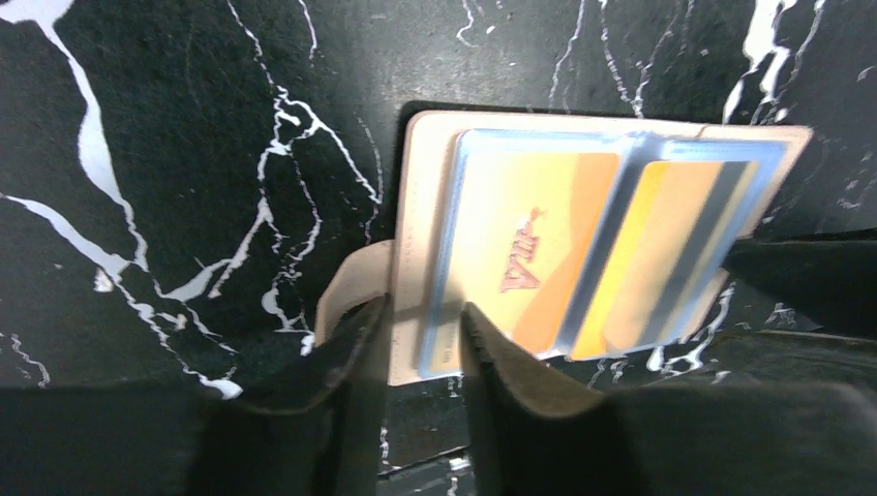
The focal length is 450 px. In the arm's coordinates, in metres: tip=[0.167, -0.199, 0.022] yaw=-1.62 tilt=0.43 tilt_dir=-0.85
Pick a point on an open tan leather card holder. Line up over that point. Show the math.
Open tan leather card holder: pixel (420, 187)
Where the gripper would land: (419, 297)
Gap right in the image: about 0.001 m
Gap up in the image: about 0.040 m
Image right, in the arm's axes = (cos(yaw), sin(yaw)) = (cos(-1.62), sin(-1.62)) = (-0.049, -0.999)
Image up, in the arm's axes = (-sin(yaw), cos(yaw)) = (0.999, -0.049)
Move = gap right * image right + gap up * image up = 0.001 * (-0.049, -0.999) + 0.040 * (0.999, -0.049) = (0.040, -0.003) m
New position = tip + move = (0.167, -0.199) + (0.040, -0.003) = (0.207, -0.202) m
Length of the move = sqrt(0.040^2 + (-0.003)^2) = 0.040 m
Lined up before the move (within 0.02 m)? 0.040 >= 0.02, so no
